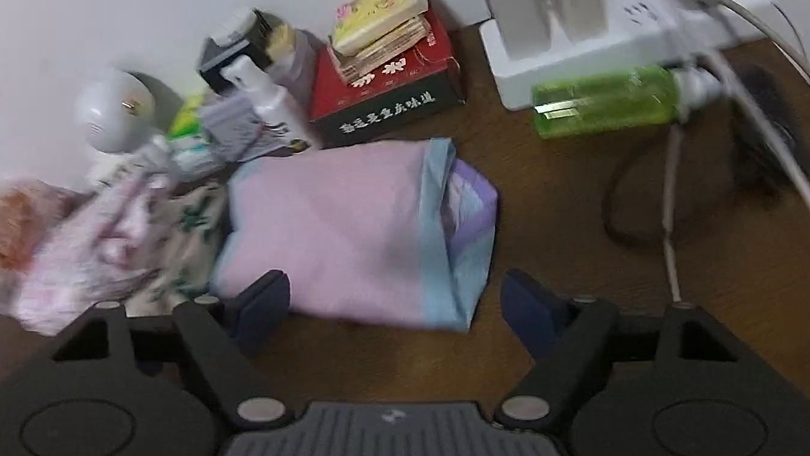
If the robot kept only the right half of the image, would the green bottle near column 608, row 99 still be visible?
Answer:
yes
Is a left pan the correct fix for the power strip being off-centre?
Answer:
no
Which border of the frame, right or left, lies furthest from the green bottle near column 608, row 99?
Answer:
left
